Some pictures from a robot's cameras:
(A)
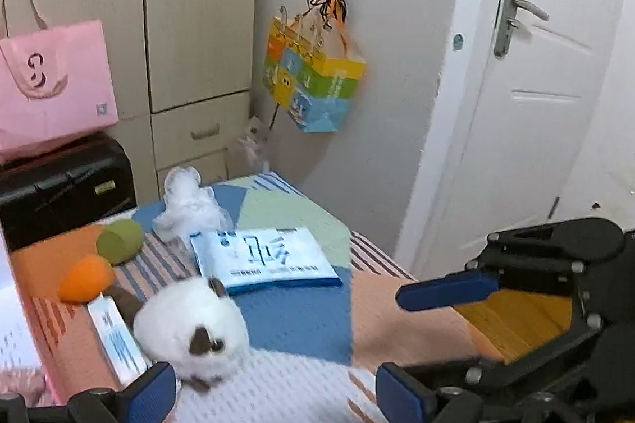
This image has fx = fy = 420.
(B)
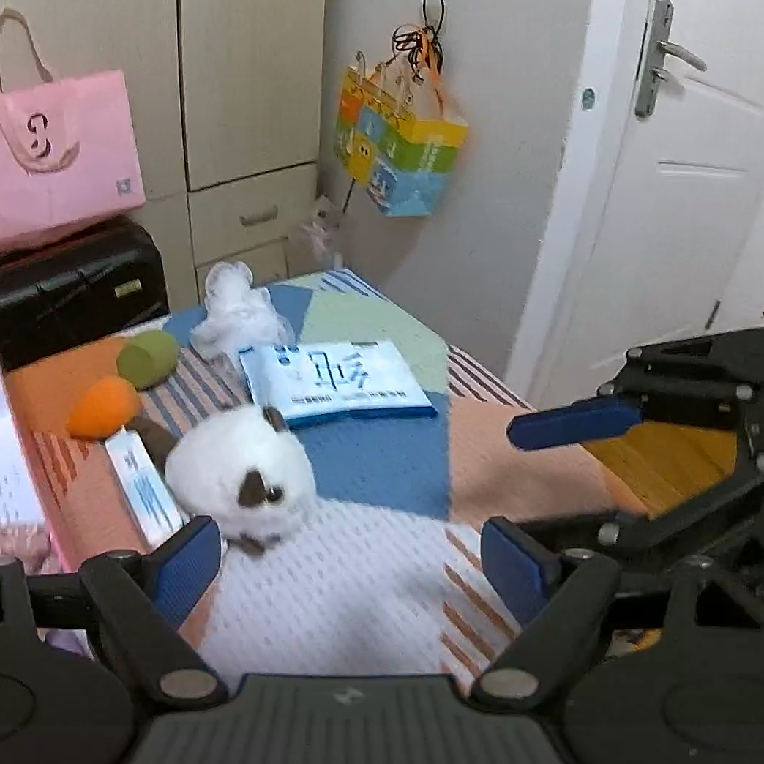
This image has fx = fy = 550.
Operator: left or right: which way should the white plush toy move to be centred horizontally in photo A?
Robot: Right.
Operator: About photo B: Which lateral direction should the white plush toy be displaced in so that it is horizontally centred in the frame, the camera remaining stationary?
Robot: Right.
